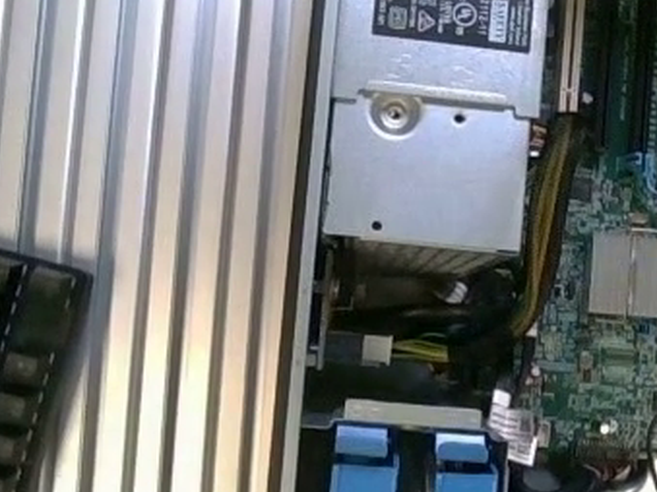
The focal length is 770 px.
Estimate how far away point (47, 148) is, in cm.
38.8
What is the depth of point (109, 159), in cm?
39.4
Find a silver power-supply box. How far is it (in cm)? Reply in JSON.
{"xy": [440, 37], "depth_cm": 23.8}
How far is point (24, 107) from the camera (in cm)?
38.8
